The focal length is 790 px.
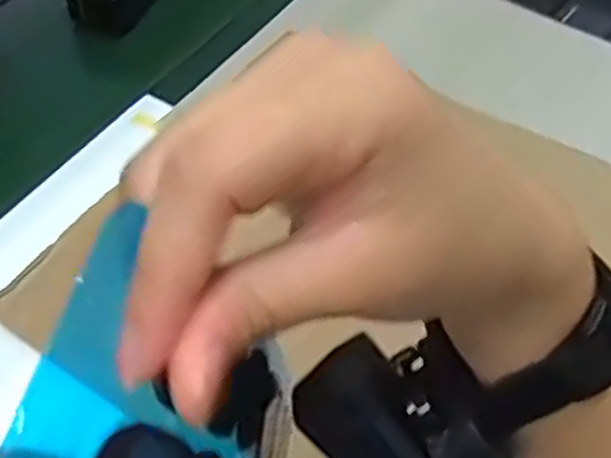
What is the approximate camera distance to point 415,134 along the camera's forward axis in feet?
0.488

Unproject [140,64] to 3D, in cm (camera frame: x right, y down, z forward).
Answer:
(-13.0, -12.9, 60.6)

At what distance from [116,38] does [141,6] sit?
0.103 feet

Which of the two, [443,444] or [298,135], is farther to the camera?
[443,444]

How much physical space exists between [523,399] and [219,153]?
5.16 inches

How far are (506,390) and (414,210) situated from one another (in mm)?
87

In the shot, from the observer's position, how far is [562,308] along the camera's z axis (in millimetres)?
206

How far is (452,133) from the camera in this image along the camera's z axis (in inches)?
6.16

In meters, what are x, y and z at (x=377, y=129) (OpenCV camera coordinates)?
(0.013, -0.018, 0.142)

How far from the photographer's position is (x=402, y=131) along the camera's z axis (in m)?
0.146

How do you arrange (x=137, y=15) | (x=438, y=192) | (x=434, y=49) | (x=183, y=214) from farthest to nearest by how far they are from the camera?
(x=434, y=49)
(x=137, y=15)
(x=438, y=192)
(x=183, y=214)

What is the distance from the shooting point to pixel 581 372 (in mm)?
221

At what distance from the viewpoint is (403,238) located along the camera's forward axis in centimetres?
15.9

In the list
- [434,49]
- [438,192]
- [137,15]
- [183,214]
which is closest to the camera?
[183,214]

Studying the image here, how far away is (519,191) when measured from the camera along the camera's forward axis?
7.40 inches

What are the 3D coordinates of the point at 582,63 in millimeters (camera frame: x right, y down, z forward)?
(206, -124, 610)

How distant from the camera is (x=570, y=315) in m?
0.209

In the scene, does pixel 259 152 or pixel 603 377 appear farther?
pixel 603 377

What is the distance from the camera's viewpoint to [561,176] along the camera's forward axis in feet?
1.723

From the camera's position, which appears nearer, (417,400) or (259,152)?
(259,152)

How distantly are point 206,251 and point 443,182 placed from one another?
0.172ft

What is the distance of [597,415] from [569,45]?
383 millimetres
